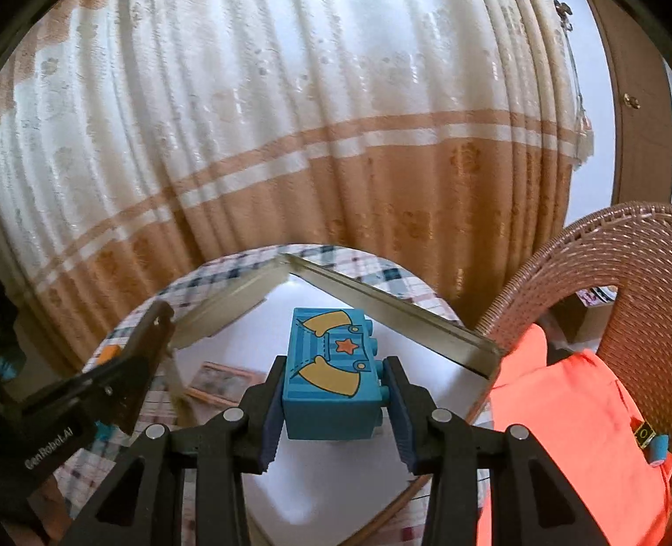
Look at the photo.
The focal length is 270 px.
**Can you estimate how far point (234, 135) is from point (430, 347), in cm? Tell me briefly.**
The distance from point (430, 347) to point (234, 135) is 45.9cm.

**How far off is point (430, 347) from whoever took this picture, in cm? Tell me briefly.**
Point (430, 347) has a depth from the camera of 21.4cm.

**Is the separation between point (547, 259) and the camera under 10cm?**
no

